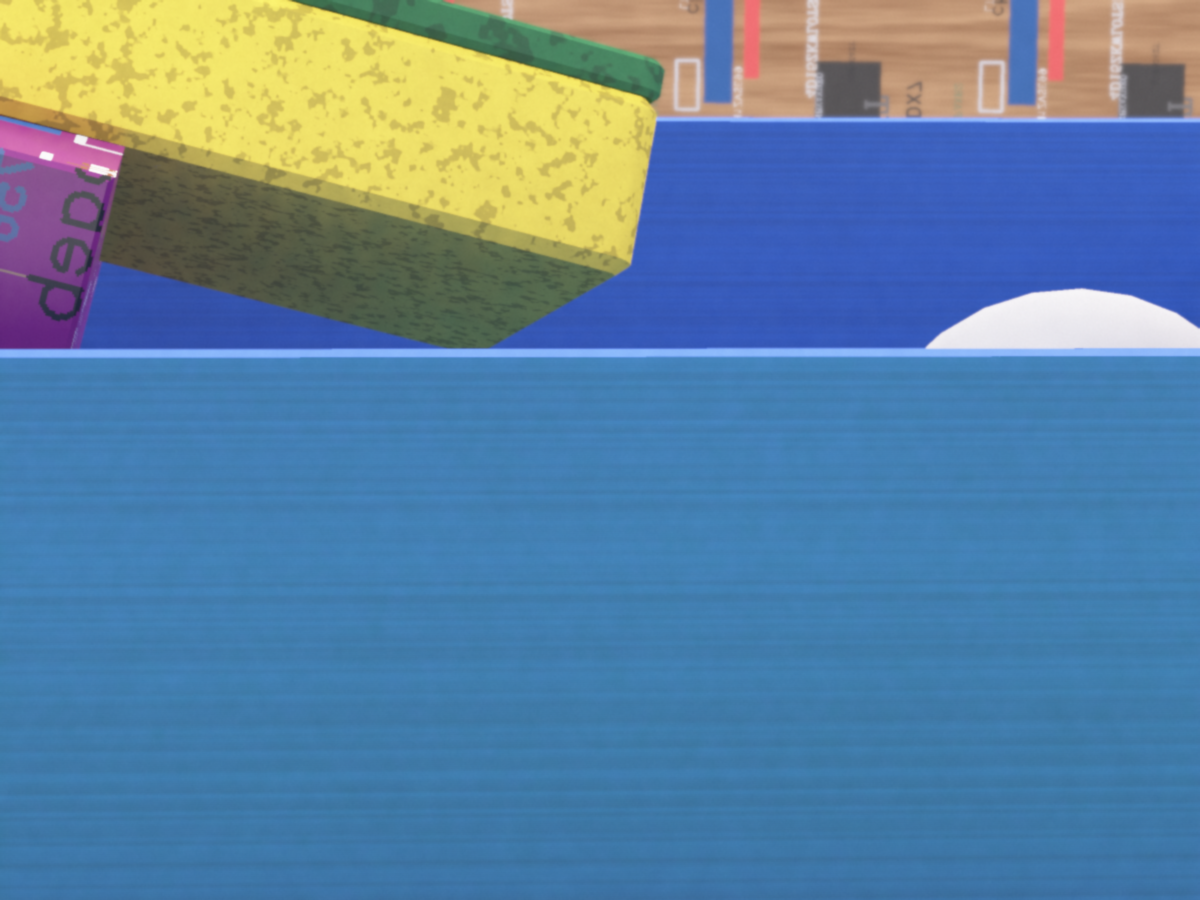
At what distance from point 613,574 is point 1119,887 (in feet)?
0.256

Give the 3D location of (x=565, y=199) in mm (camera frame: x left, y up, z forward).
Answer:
(5, 37, 682)

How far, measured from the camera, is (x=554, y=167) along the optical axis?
68.2 centimetres

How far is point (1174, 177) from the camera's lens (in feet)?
2.891

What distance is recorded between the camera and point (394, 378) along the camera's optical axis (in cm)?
58.1

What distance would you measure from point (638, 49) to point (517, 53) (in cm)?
362.8

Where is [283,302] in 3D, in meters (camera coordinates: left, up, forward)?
(0.050, 0.023, 0.738)

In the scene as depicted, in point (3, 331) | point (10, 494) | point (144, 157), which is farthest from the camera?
point (144, 157)

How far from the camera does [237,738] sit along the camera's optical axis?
58.8 cm

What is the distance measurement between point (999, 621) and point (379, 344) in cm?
30.2

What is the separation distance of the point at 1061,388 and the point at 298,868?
0.115m

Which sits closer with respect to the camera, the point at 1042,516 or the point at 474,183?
the point at 1042,516

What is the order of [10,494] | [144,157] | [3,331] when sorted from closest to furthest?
[10,494] < [3,331] < [144,157]

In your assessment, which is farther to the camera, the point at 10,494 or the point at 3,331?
the point at 3,331

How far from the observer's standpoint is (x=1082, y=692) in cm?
59.4

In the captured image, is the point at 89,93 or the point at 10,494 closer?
the point at 10,494

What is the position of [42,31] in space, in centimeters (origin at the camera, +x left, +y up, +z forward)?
(7.9, 6.0, 66.0)

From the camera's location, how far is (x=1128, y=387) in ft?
1.928

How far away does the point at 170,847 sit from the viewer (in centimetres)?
59.0

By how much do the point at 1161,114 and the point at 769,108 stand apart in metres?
0.366

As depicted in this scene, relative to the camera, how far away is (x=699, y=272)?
878 mm

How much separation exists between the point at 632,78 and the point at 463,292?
0.046 meters

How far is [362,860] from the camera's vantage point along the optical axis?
0.592 metres
